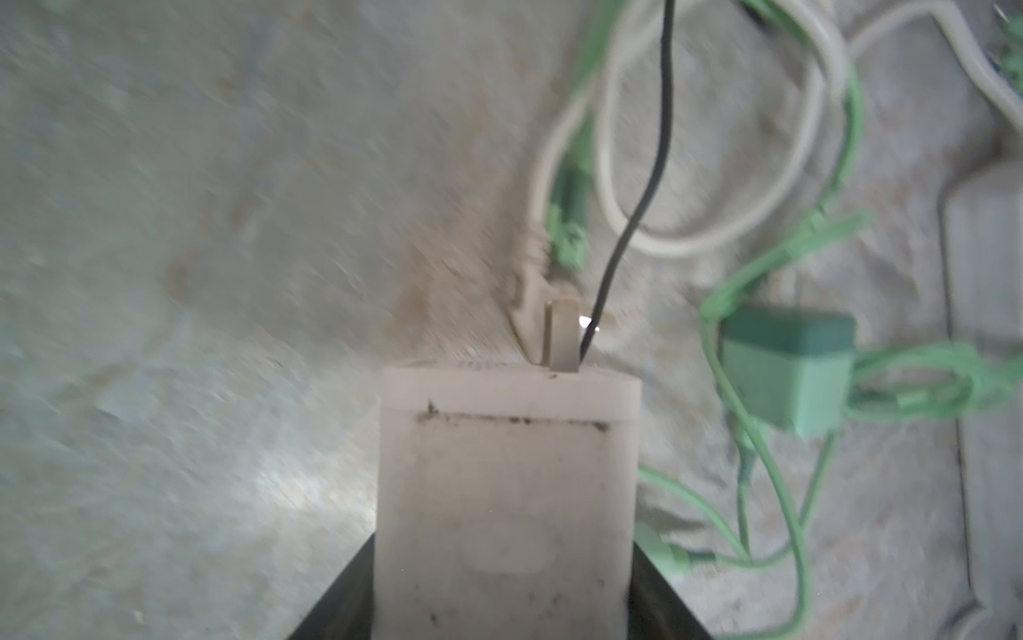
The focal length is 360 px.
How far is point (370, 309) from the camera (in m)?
0.134
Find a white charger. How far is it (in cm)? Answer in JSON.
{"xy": [506, 471], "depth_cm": 6.6}
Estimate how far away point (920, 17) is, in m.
0.169
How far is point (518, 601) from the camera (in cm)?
6.7
